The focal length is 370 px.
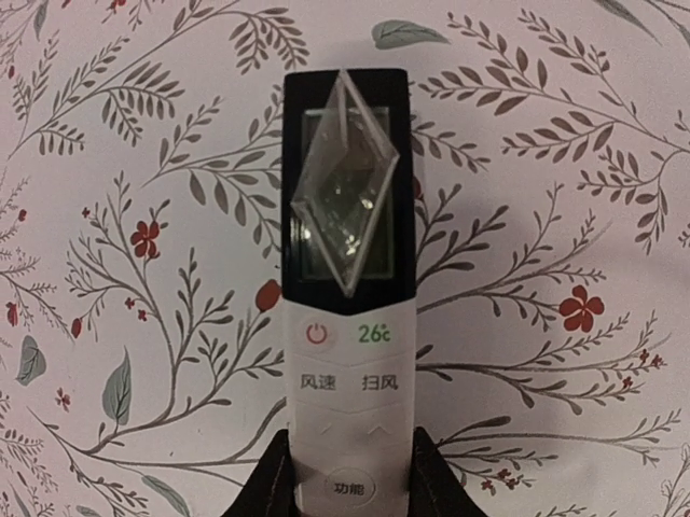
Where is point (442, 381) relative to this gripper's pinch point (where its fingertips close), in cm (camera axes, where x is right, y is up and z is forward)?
(2.6, 1.7, 0.5)

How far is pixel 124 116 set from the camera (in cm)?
11.1

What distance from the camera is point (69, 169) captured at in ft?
0.376

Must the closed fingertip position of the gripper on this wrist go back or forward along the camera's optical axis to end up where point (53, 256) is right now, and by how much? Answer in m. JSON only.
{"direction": "forward", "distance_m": 0.022}

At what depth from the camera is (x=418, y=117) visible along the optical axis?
0.099 metres

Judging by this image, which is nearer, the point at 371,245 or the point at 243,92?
the point at 371,245

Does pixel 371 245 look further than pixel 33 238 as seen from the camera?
No

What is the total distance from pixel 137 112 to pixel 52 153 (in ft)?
0.165

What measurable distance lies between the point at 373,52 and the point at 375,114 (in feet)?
0.126

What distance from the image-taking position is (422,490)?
0.232 feet

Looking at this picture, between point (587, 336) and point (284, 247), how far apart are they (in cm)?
9.1

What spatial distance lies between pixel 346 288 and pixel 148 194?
79mm

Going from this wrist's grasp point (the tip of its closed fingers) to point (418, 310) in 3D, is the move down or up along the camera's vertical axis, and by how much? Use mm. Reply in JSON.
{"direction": "up", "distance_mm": 37}

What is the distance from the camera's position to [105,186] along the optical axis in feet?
0.367

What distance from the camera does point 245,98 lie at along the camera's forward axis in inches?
4.14

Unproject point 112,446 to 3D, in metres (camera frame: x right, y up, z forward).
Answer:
(-0.094, -0.076, 0.113)

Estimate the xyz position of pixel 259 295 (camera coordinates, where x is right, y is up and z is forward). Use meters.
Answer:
(-0.025, -0.012, 0.104)

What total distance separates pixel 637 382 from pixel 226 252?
5.48 inches

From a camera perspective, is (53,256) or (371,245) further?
(53,256)

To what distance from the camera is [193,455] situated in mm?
108

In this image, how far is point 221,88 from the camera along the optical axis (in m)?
0.106

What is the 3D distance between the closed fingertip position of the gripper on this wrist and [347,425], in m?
0.023

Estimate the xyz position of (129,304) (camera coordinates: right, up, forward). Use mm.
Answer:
(-74, -17, 110)

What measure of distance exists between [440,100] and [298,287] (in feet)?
0.220

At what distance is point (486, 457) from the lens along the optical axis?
0.315 feet
